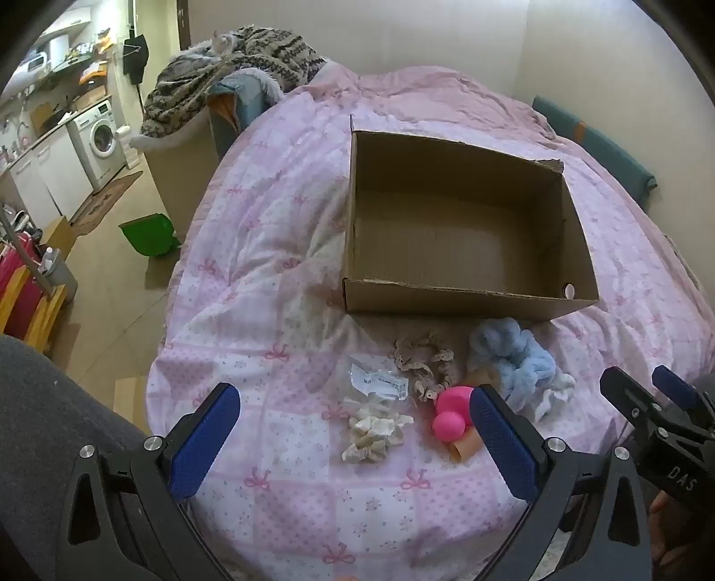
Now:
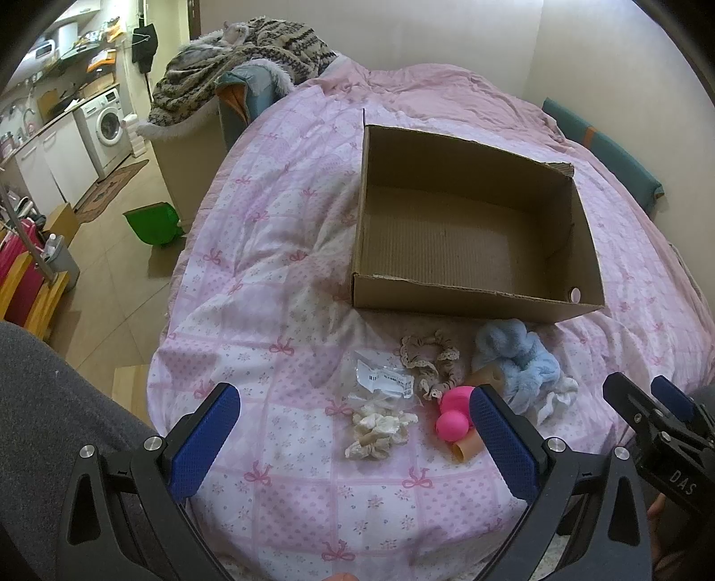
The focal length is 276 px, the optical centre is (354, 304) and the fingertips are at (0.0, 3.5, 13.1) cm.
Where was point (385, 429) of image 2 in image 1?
[380, 431]
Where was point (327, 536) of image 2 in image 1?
[327, 539]
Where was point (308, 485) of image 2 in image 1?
[306, 489]
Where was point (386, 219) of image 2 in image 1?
[377, 223]
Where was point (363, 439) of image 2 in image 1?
[360, 442]
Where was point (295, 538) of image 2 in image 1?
[296, 542]
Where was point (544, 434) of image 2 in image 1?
[543, 433]
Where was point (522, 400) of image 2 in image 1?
[518, 398]
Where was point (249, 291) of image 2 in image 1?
[244, 299]
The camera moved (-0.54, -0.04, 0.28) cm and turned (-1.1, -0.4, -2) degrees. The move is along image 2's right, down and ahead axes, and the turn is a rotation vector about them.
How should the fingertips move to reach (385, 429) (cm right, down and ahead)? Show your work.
In image 1: (380, 431)
Lens distortion: small
With the camera's turn undone = (380, 431) rotated by (1.1, 0.4, 2) degrees = (377, 426)
Shift in x = 377 − 385 = -8 px, too small to triangulate
Estimated depth ≈ 18.5 cm
Right of the camera ≈ 2.2 cm
Down from the camera ≈ 9.1 cm
Offset = (right, down, depth) − fingertips = (2.2, 9.1, 18.5) − (0.0, 3.5, 13.1) = (2.2, 5.6, 5.4) cm
Between the fingers? no
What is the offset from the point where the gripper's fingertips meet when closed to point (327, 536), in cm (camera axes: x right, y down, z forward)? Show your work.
In image 1: (327, 539)
Lens distortion: too large to triangulate
Estimated depth ≈ 15.1 cm
Right of the camera ≈ -2.0 cm
Down from the camera ≈ 17.3 cm
Offset = (right, down, depth) − fingertips = (-2.0, 17.3, 15.1) − (0.0, 3.5, 13.1) = (-2.0, 13.8, 2.0) cm
Between the fingers? no
